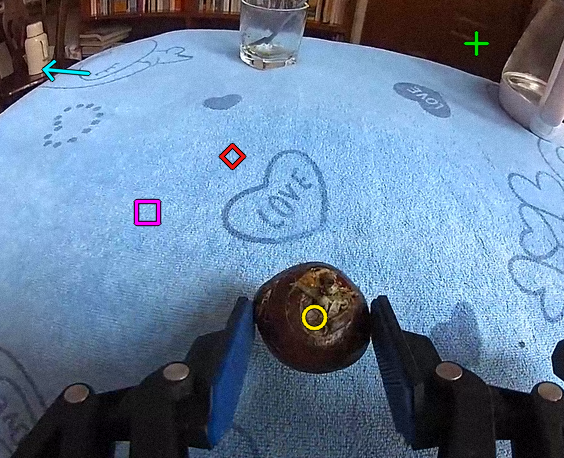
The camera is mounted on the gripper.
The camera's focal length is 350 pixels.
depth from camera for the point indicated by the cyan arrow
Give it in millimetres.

1242 mm

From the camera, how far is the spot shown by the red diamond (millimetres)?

228 mm

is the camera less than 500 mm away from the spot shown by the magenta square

yep

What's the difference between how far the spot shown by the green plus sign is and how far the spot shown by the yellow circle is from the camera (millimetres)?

1278 mm

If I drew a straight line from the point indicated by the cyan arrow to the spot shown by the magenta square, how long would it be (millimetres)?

1674 mm

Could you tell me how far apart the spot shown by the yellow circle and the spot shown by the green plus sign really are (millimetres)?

1879 mm

